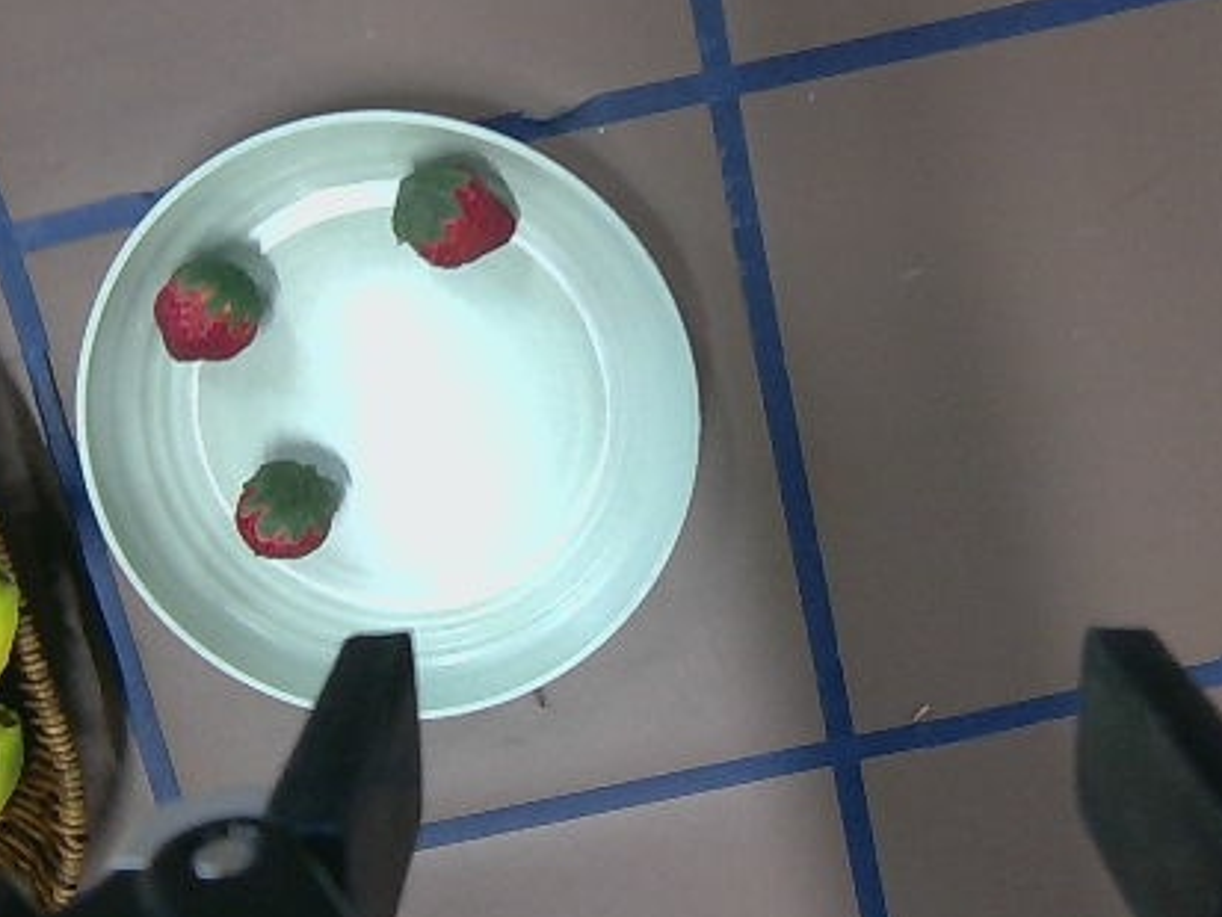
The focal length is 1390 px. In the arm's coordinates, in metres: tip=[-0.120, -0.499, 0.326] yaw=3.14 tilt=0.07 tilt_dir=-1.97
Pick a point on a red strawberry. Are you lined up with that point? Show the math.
Red strawberry: pixel (454, 214)
Spot straight below the gripper: (686, 334)
Offset right in the picture ≈ -0.070 m
Offset up in the picture ≈ 0.041 m
Picture right, in the arm's axes = (cos(yaw), sin(yaw)) = (cos(3.14), sin(3.14)) = (-1.000, 0.002)
Picture up, in the arm's axes = (-sin(yaw), cos(yaw)) = (-0.002, -1.000)
Move = offset right * picture right + offset up * picture up = -0.070 * (-1.000, 0.002) + 0.041 * (-0.002, -1.000) = (0.070, -0.041) m
Target = tip + move = (-0.120, -0.499) + (0.070, -0.041) = (-0.050, -0.540) m
Distance to move = sqrt(0.070^2 + (-0.041)^2) = 0.081 m
Lined up (within 0.02 m)? 0.081 >= 0.02, so no
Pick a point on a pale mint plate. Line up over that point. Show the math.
Pale mint plate: pixel (504, 403)
Spot straight below the gripper: (686, 334)
Offset right in the picture ≈ -0.060 m
Offset up in the picture ≈ -0.024 m
Picture right, in the arm's axes = (cos(yaw), sin(yaw)) = (cos(3.14), sin(3.14)) = (-1.000, 0.002)
Picture up, in the arm's axes = (-sin(yaw), cos(yaw)) = (-0.002, -1.000)
Move = offset right * picture right + offset up * picture up = -0.060 * (-1.000, 0.002) + (-0.024) * (-0.002, -1.000) = (0.060, 0.024) m
Target = tip + move = (-0.120, -0.499) + (0.060, 0.024) = (-0.060, -0.475) m
Distance to move = sqrt(0.060^2 + 0.024^2) = 0.065 m
Lined up before moving (within 0.02 m)? 0.065 >= 0.02, so no
